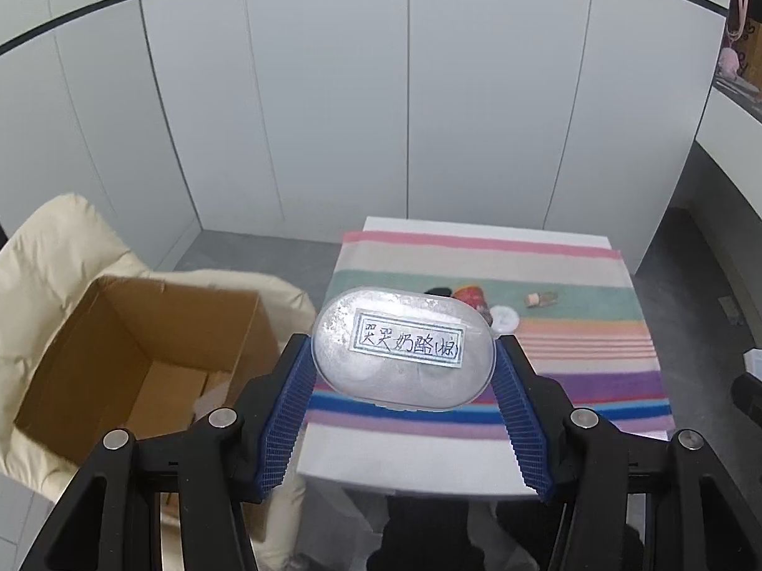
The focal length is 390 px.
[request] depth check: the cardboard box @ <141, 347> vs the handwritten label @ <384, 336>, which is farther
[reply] The cardboard box
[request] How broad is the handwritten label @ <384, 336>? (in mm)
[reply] 13 mm
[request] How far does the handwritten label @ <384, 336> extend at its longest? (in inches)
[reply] 1.4 in
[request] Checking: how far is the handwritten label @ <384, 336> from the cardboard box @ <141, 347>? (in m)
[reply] 0.639 m
